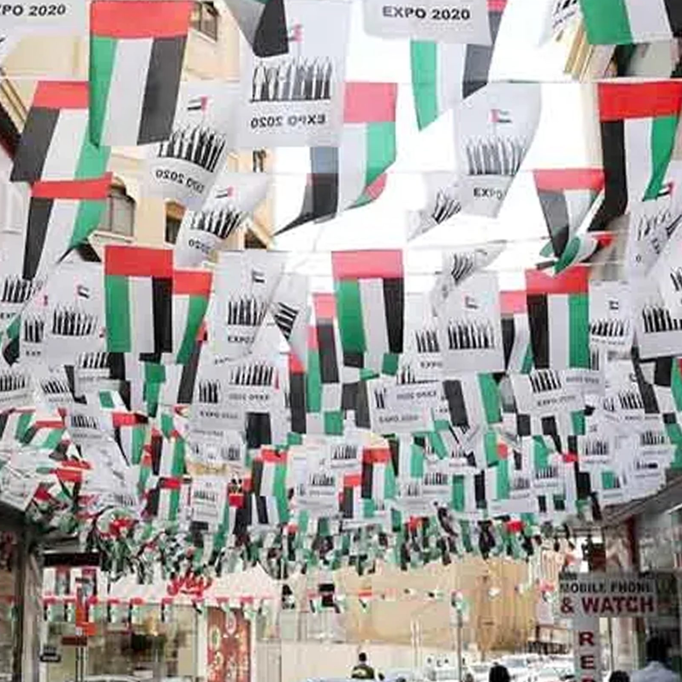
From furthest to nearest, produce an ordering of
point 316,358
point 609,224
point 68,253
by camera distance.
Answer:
1. point 609,224
2. point 316,358
3. point 68,253

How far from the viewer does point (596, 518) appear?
14.3 meters

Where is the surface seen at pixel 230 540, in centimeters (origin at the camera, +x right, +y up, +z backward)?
(-153, -276, -1790)

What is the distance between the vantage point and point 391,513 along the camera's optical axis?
15390 mm

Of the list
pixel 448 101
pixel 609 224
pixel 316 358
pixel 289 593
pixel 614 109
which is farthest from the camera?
pixel 289 593

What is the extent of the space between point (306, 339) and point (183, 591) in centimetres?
2368

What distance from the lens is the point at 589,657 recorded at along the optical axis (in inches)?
493

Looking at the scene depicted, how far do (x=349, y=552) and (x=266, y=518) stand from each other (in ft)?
15.3

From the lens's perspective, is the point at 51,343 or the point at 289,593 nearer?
the point at 51,343

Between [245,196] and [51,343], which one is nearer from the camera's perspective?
[245,196]

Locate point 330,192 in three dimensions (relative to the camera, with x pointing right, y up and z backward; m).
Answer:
(-0.05, 0.65, -5.71)

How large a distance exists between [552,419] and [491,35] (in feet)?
21.6

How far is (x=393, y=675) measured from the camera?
4405cm

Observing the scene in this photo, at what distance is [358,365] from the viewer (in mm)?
8405

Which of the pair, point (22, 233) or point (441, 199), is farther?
point (22, 233)

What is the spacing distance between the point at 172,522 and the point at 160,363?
7171 millimetres

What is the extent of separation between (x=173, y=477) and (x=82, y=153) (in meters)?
7.65

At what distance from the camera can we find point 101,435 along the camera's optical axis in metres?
10.3

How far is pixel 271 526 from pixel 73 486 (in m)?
2.78

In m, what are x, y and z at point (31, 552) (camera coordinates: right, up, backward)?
(-3.63, -2.47, -15.12)

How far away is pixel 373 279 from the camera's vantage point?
25.5 feet

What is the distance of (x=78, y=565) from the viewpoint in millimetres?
18679

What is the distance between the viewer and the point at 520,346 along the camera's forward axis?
842 centimetres
